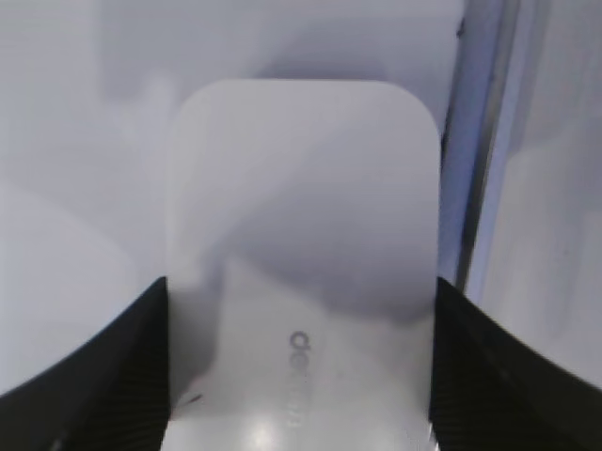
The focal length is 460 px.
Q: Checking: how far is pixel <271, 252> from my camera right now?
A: 0.105 m
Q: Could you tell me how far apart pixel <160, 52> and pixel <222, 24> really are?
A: 0.018 m
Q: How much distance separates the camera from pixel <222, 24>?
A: 0.125 m
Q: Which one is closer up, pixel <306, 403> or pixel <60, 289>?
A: Pixel <306, 403>
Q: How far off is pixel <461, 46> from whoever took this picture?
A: 0.128 m
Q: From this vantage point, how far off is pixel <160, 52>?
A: 0.126 m
